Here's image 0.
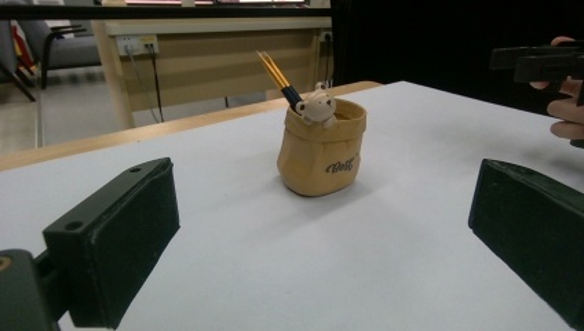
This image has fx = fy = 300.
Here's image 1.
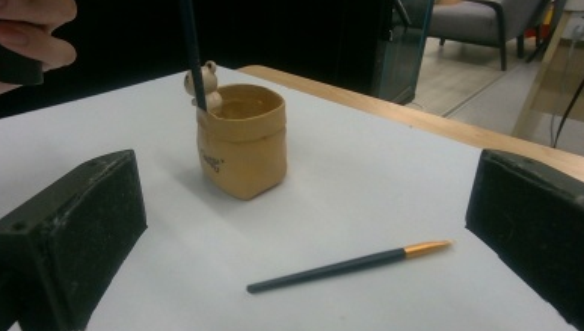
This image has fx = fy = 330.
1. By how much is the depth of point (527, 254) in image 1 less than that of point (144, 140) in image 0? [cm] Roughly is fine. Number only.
32
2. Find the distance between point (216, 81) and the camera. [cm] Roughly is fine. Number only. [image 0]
167
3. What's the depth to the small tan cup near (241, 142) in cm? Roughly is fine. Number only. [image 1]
25
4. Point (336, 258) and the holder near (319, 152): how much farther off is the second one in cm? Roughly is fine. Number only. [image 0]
4
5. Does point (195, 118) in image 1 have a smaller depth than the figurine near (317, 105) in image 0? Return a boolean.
false
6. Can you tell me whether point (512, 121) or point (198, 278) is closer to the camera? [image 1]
point (198, 278)
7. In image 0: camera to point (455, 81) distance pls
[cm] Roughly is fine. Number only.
102
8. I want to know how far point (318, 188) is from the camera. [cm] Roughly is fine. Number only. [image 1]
30
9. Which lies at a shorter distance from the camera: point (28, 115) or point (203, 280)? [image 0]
point (203, 280)
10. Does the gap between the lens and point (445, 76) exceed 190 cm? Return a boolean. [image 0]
false
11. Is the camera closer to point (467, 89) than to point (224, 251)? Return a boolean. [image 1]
false
